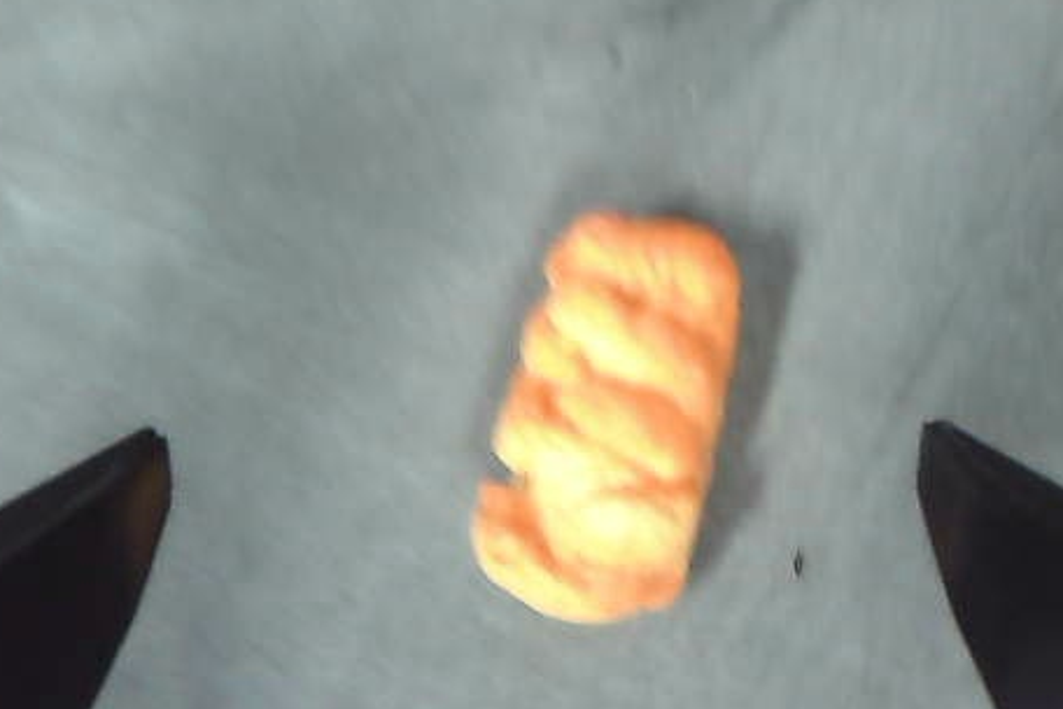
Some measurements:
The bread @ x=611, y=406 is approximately 5.8 centimeters in width.
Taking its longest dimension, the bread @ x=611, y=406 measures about 10.8 centimeters.
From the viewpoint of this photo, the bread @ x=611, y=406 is 27.4 centimeters away.
